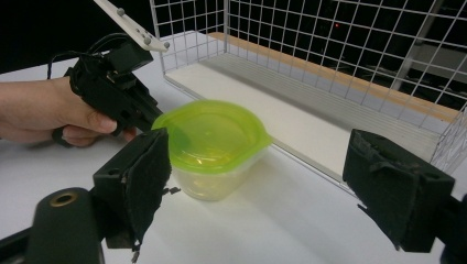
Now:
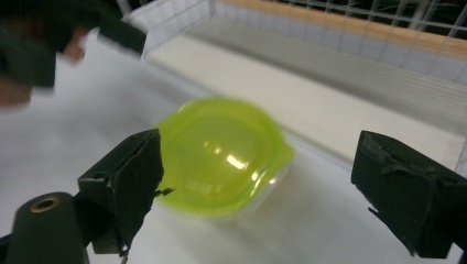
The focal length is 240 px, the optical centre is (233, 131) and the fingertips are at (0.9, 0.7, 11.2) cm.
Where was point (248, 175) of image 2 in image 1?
[232, 154]
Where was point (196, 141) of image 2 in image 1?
[196, 129]
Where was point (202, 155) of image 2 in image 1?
[198, 139]
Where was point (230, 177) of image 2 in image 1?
[218, 155]
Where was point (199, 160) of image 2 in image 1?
[196, 142]
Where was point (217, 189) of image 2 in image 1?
[206, 162]
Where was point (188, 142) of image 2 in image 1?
[190, 129]
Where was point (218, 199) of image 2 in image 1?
[207, 168]
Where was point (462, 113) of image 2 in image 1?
[424, 150]
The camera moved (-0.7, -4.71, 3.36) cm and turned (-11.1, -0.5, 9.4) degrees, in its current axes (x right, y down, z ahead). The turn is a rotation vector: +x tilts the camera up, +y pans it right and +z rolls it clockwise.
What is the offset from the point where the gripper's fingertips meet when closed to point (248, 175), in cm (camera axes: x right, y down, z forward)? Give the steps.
Match in image 1: (232, 154)
Lens distortion: small
Without the rotation = (232, 154) rotated by (11.1, 0.5, -9.4) degrees = (234, 107)
Parallax in y = 107 - 175 = -68 px
Pixels from centre = 107 - 131 = -24 px
Depth = (focal length * move down - pixels from centre * move ahead) / parallax = (240 * (-4.71) - (-24) * 3.36) / (-68) = (-1130.4 - (-80.64)) / (-68) = -1049.76 / (-68) = 15.4 cm
Right of the camera = (x - centre x) * depth / focal length = (248 - 233) * 15.4 / 240 = 1.0 cm
Down from the camera = (y - centre y) * depth / focal length = (175 - 131) * 15.4 / 240 = 2.8 cm
Offset = (right, down, depth) - fingertips = (1.0, 2.8, 15.4) - (0.9, 0.7, 11.2) = (0.1, 2.1, 4.2) cm
Between the fingers? no
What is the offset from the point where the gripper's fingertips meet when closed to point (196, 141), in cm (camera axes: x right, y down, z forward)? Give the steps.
Match in image 1: (196, 129)
Lens distortion: small
Without the rotation = (196, 129) rotated by (11.1, 0.5, -9.4) degrees = (194, 88)
Parallax in y = 88 - 141 = -53 px
Pixels from centre = 88 - 131 = -43 px
Depth = (focal length * move down - pixels from centre * move ahead) / parallax = (240 * (-4.71) - (-43) * 3.36) / (-53) = (-1130.4 - (-144.48)) / (-53) = -985.92 / (-53) = 18.6 cm
Right of the camera = (x - centre x) * depth / focal length = (196 - 233) * 18.6 / 240 = -2.9 cm
Down from the camera = (y - centre y) * depth / focal length = (141 - 131) * 18.6 / 240 = 0.8 cm
Offset = (right, down, depth) - fingertips = (-2.9, 0.8, 18.6) - (0.9, 0.7, 11.2) = (-3.8, 0.1, 7.4) cm
Between the fingers? no
